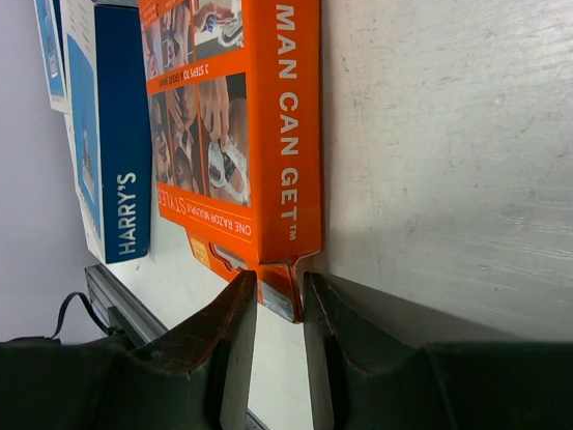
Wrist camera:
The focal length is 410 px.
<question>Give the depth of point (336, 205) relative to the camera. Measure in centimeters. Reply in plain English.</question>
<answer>In this image, the depth of point (336, 205) is roughly 13.5 centimeters.</answer>
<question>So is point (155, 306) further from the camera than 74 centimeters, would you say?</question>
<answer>no</answer>
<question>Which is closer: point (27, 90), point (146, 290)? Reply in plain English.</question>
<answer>Of point (27, 90) and point (146, 290), the lower depth value goes to point (146, 290).</answer>
